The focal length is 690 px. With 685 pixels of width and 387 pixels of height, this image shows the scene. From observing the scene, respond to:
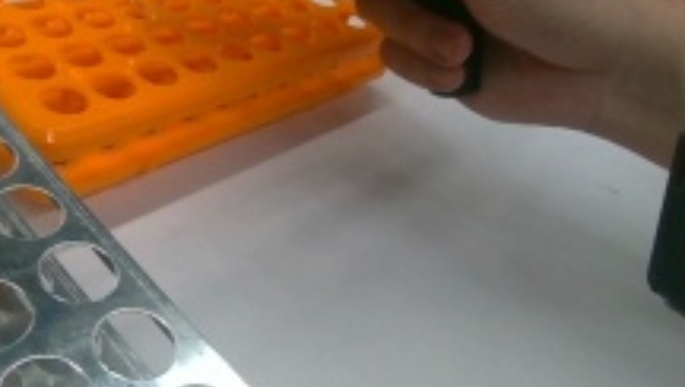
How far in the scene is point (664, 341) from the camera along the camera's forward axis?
13.59 inches

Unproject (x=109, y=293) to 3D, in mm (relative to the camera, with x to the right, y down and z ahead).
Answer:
(-56, 24, 160)

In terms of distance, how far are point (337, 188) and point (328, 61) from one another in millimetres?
64

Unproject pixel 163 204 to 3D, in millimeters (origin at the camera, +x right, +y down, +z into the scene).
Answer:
(-78, 5, 290)

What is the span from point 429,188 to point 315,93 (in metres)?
0.077

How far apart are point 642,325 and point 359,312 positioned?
144 millimetres

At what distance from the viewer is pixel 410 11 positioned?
0.282m

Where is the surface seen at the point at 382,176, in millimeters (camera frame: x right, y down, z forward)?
(19, -9, 363)

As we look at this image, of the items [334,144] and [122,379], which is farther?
[334,144]

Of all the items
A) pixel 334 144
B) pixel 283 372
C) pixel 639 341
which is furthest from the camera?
pixel 334 144

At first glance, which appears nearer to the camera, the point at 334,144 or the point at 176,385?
the point at 176,385

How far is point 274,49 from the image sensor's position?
0.331 m

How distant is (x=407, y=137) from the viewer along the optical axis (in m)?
0.398

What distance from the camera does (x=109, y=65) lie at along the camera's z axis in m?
0.266

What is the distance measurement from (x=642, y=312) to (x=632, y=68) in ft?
0.444

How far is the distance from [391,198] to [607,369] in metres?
0.118

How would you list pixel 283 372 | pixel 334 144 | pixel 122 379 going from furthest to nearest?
pixel 334 144 > pixel 283 372 > pixel 122 379

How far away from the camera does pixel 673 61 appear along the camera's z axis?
10.61 inches

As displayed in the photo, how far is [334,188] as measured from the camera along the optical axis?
1.116 ft

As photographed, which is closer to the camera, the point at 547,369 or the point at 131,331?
the point at 131,331

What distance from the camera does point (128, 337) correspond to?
15.4 centimetres

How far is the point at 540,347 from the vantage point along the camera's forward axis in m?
0.312

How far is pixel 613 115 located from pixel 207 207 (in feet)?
0.558
